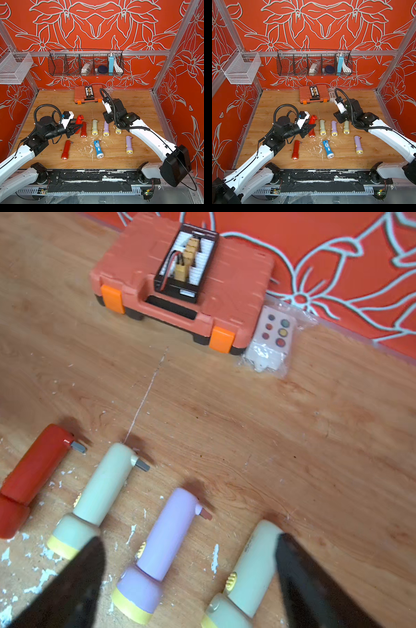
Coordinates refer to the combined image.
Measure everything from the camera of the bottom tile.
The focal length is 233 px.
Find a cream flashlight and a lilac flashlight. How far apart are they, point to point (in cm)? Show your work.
Cream flashlight: at (253, 564), depth ~ 24.9 cm
Lilac flashlight: at (164, 546), depth ~ 24.9 cm
Gap across the image ~ 9.8 cm
Depth gap = 24.9 - 24.9 = 0.0 cm
Distance = sqrt(gap across the image**2 + depth gap**2) = sqrt(9.8**2 + 0.0**2) = 9.8 cm
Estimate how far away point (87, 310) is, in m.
0.406
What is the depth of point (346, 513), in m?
0.310
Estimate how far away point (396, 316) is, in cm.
40.8
